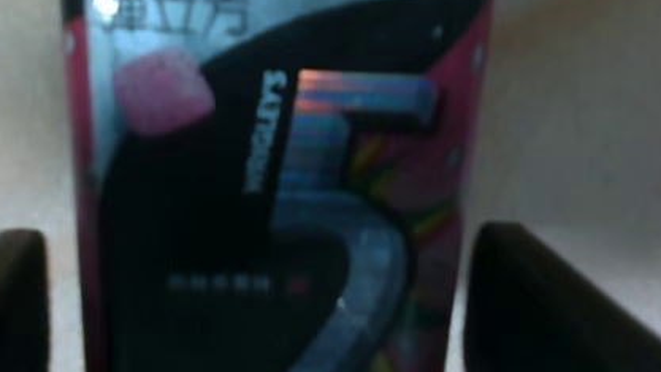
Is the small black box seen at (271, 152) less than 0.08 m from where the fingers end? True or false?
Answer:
True
